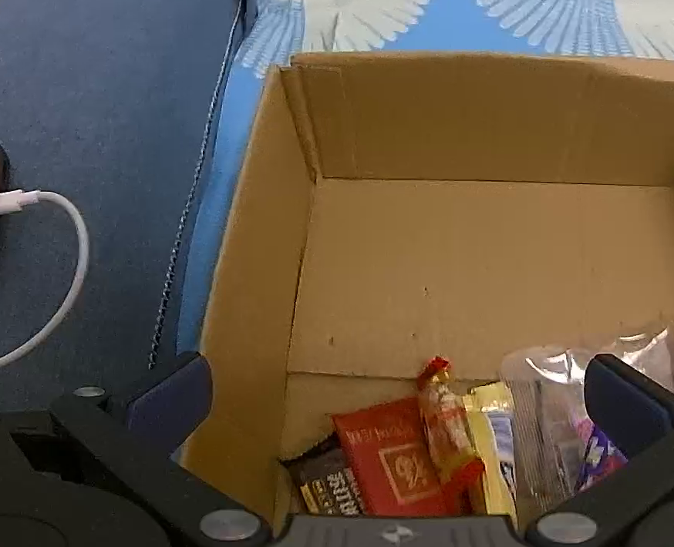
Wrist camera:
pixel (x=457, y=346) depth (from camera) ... 29.5 centimetres
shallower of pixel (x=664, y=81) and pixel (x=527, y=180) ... pixel (x=664, y=81)
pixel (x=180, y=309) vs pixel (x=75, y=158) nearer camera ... pixel (x=75, y=158)
